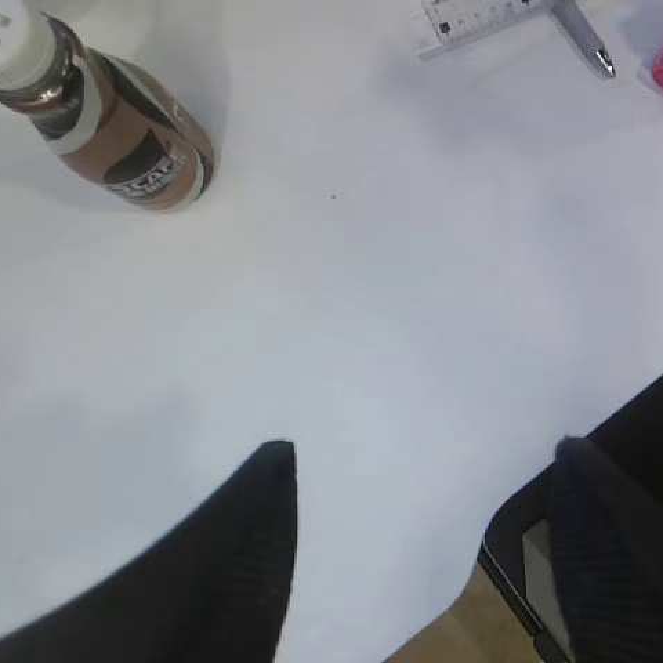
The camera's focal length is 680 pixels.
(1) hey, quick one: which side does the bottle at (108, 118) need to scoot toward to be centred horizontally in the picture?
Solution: Right
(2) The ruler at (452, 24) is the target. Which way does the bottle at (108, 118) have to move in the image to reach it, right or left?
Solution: Right
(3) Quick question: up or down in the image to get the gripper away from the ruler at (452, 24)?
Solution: Down
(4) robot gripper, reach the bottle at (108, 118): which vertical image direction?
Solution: Up
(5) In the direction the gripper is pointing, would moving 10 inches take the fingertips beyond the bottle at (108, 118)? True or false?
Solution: True
